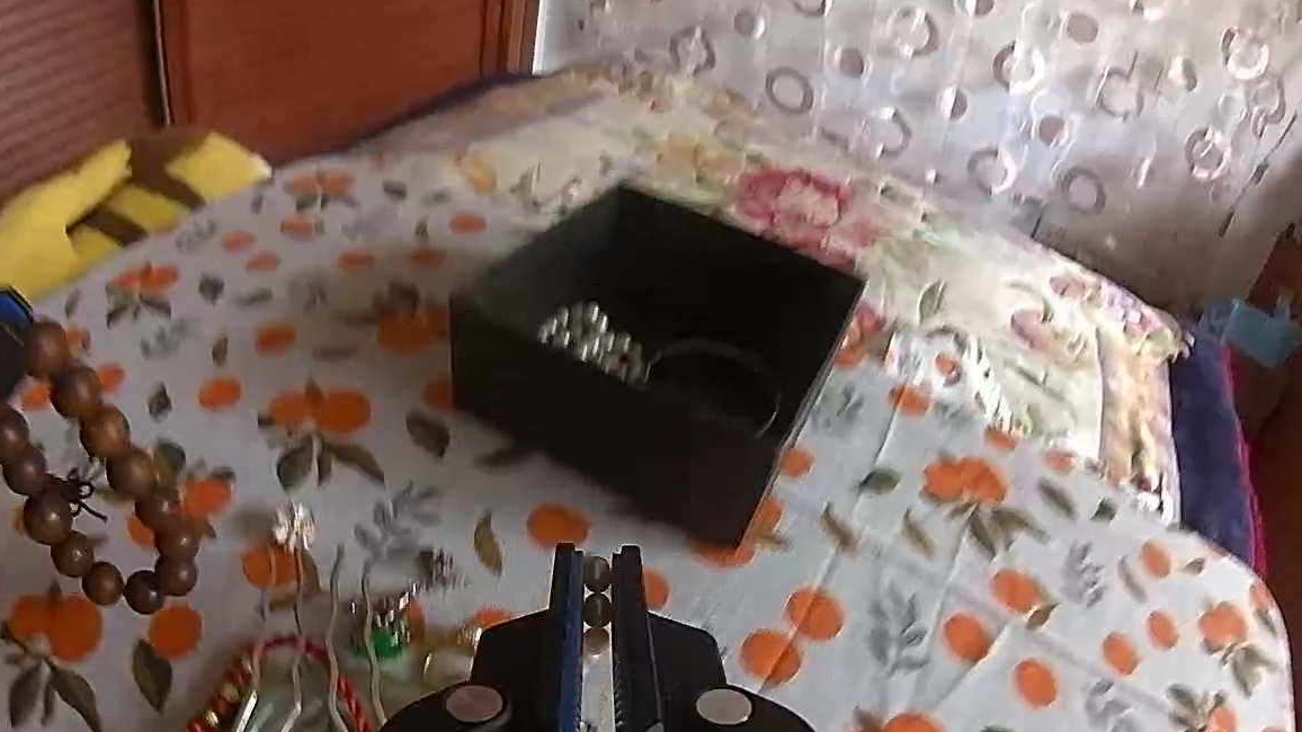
Question: For the quickest grab of the yellow plush toy, should the gripper parked at the left or right edge of the picture be used?
Answer: left

Question: If the yellow plush toy is the target, which direction of camera turn would correct the aim, right or left?
Answer: left

